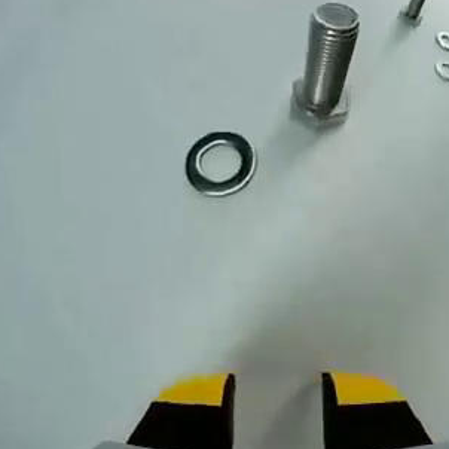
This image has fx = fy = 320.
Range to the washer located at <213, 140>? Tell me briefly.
Looks like 15.7 centimetres.

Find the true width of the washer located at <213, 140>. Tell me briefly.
Close to 3.6 centimetres.

